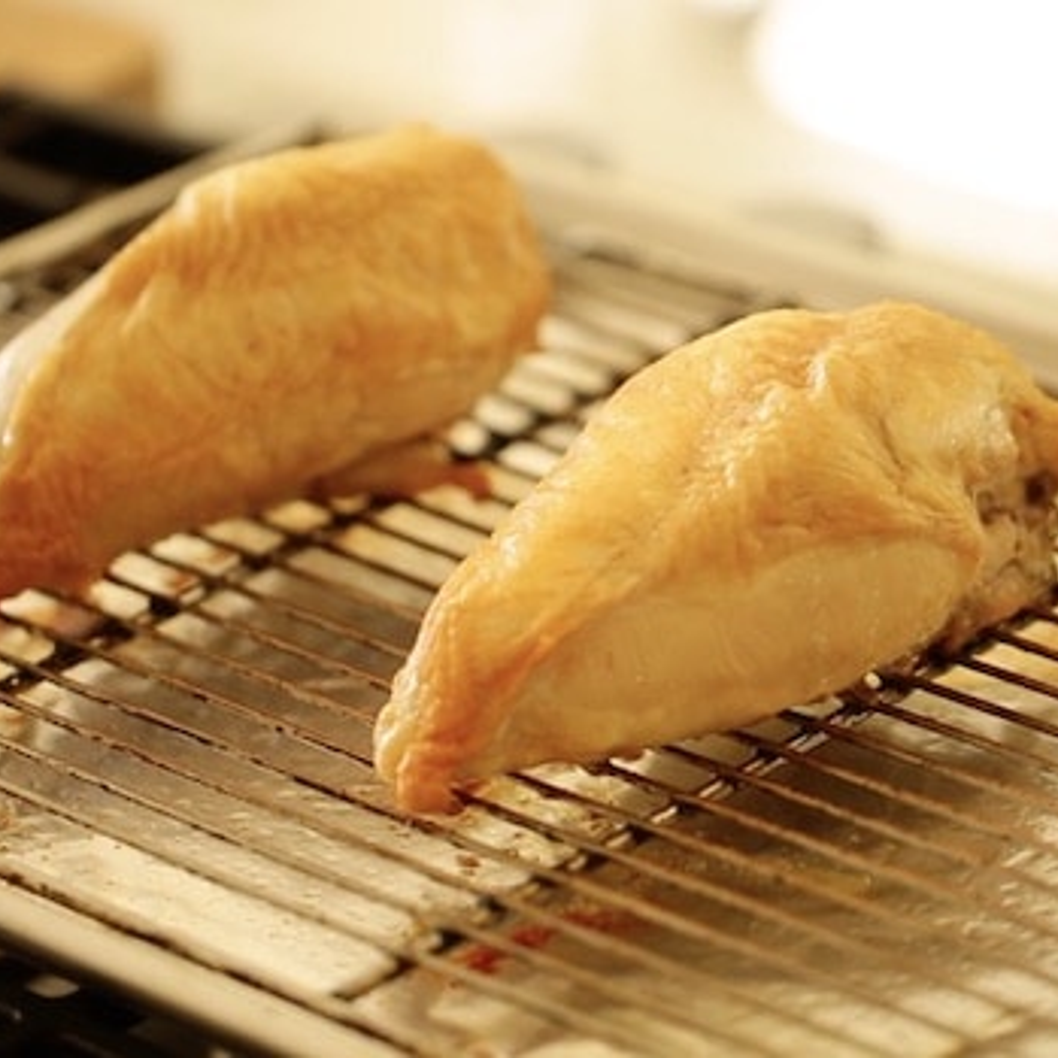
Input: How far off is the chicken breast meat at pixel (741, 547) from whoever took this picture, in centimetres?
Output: 96.0 centimetres.
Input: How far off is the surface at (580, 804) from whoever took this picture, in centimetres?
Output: 98.0 centimetres.
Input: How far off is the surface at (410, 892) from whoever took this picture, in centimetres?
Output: 96.8 centimetres.
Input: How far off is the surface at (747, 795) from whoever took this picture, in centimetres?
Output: 100.0 centimetres.
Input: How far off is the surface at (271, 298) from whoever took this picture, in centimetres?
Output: 107.6 centimetres.
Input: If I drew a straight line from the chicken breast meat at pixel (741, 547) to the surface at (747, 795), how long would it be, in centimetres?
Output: 6.9 centimetres.
